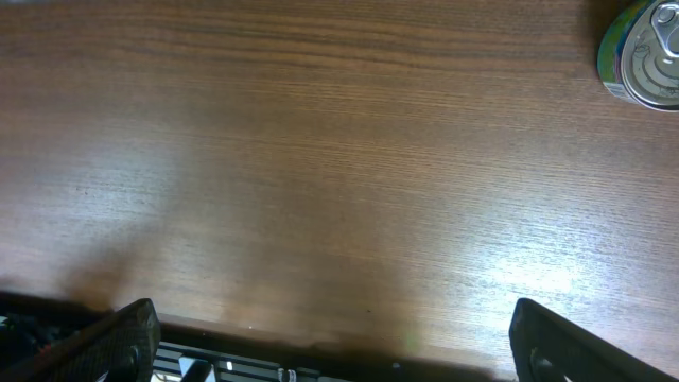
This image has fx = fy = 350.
How far back from the lens is the spot at pixel <587, 194>, in m? Return JSON.
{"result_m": 0.279}

Work out how far the spot at pixel <237, 210> is from the camera's viewpoint. Report lengths in m. Return JSON.
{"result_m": 0.347}

distance camera the spot at pixel <678, 146>
Report lengths in m. Return JSON.
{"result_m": 0.254}

how far is it the spot at pixel <308, 24> to the spot at pixel <102, 333>
Report lengths in m. Return JSON.
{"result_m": 0.256}

